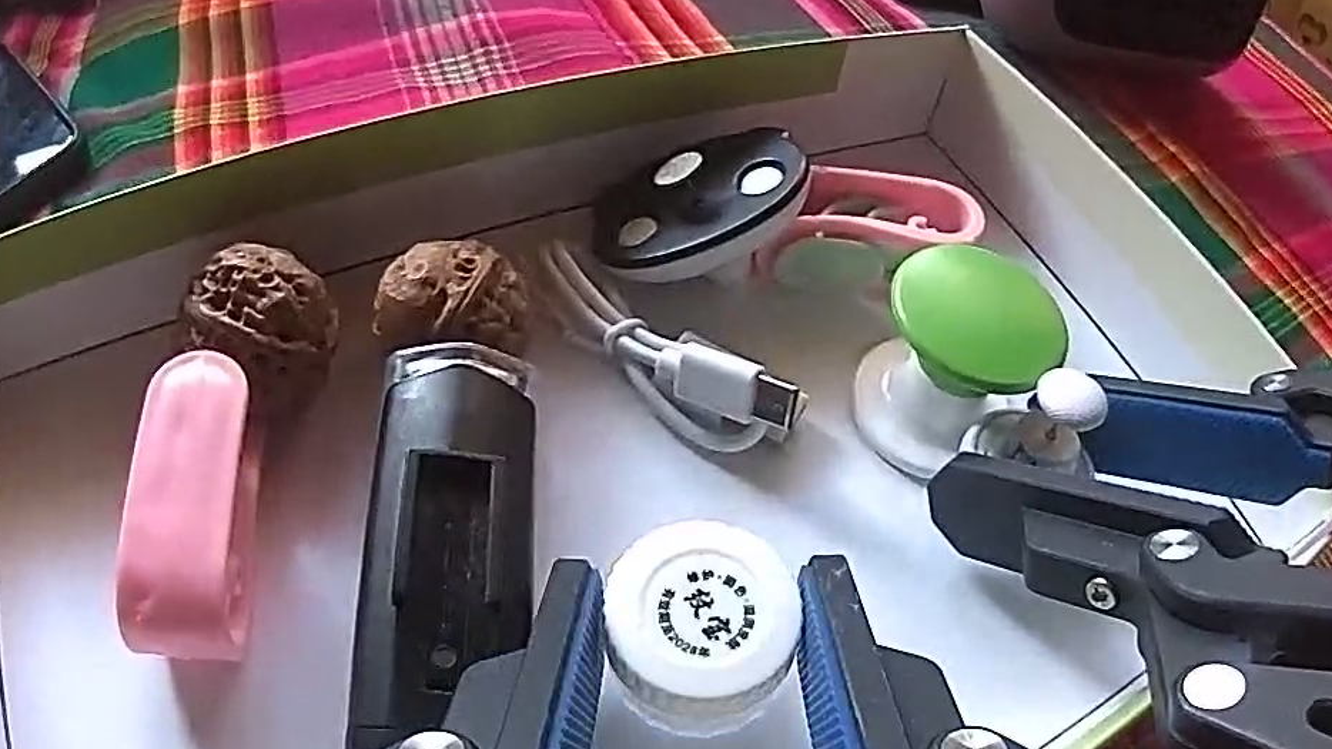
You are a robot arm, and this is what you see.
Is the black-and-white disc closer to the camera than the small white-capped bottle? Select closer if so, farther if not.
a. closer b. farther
b
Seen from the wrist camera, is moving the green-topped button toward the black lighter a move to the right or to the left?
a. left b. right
a
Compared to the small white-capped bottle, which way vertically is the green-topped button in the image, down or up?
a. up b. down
a
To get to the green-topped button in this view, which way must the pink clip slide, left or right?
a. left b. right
b
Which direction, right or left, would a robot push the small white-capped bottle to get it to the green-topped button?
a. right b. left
a
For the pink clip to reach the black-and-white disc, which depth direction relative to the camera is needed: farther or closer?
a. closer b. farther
b
